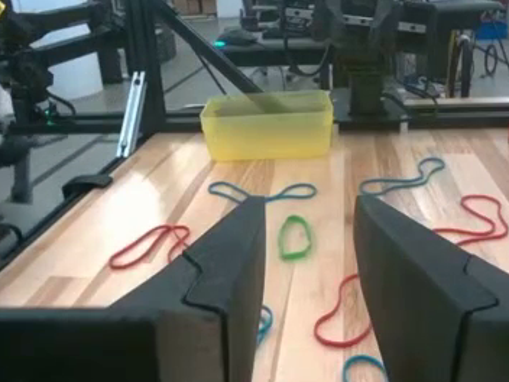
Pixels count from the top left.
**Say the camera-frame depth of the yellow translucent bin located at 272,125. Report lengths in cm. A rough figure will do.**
It's 65 cm away.

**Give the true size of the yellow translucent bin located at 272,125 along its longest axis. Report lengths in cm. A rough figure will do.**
About 18 cm.

